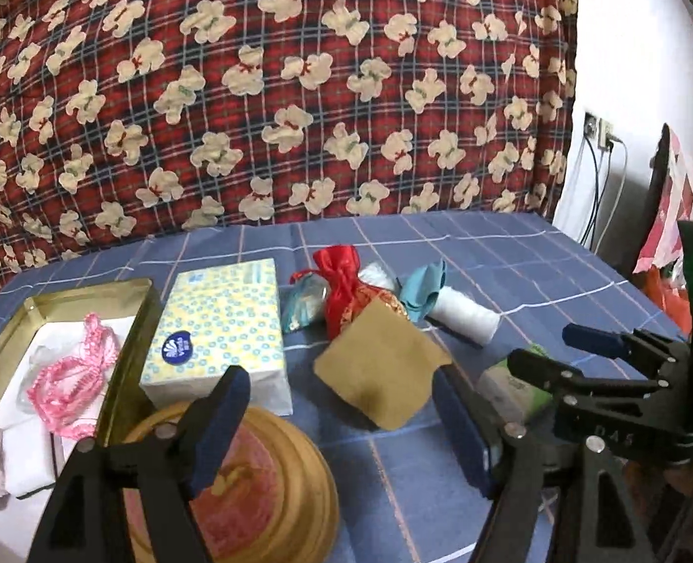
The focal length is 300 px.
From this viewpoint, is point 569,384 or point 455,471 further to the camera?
point 455,471

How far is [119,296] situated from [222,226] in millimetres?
236

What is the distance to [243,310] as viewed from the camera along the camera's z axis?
0.193 metres

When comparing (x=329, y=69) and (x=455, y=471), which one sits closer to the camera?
(x=455, y=471)

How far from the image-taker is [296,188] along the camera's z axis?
0.457m

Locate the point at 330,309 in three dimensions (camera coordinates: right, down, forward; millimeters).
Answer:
(-12, 21, 228)

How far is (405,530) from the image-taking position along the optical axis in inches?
4.66

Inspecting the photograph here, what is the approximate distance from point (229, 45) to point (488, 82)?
1.401 feet

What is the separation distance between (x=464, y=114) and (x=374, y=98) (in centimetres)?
17.1

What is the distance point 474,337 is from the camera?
0.242 m

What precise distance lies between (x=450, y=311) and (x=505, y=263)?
7.58 inches

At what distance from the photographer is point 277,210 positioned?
47.1 cm

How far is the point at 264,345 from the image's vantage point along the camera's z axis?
0.554 feet

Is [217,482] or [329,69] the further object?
[329,69]

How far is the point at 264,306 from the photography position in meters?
0.199

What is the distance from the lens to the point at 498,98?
431mm

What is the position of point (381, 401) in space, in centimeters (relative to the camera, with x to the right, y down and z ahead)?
(1.9, 6.5, 15.5)

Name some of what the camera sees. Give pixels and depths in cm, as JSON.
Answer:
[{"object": "round wooden lid", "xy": [260, 492], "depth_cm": 9.6}, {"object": "tan cloth square", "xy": [381, 371], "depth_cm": 15.8}, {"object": "gold tin", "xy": [121, 383], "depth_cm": 14.3}, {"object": "tissue box", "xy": [220, 336], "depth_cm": 17.2}]
